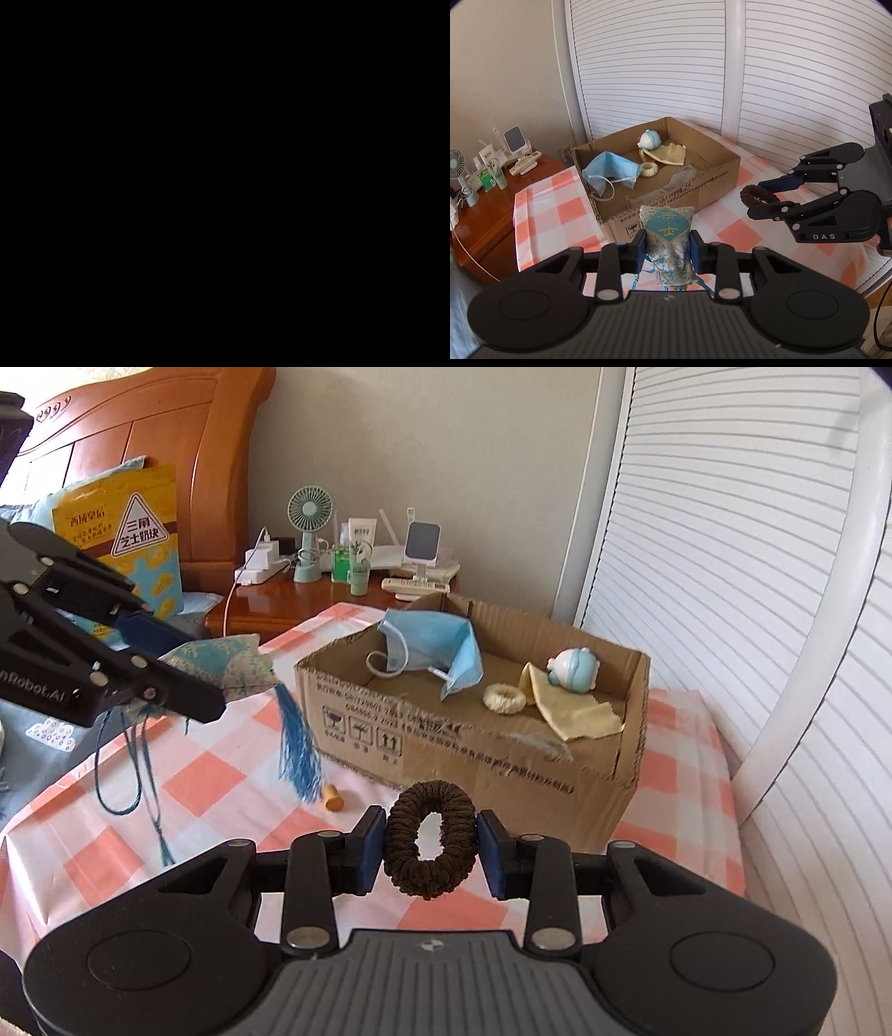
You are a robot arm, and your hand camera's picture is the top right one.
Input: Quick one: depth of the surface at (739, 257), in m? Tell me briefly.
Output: The surface at (739, 257) is at a depth of 0.091 m.
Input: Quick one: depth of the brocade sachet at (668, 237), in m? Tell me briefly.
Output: The brocade sachet at (668, 237) is at a depth of 0.135 m.
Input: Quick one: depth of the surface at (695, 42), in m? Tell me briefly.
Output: The surface at (695, 42) is at a depth of 0.481 m.
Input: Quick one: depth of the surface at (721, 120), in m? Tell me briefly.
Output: The surface at (721, 120) is at a depth of 0.589 m.
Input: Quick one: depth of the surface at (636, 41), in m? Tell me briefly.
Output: The surface at (636, 41) is at a depth of 0.571 m.
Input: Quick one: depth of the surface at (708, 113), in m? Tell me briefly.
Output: The surface at (708, 113) is at a depth of 0.602 m.
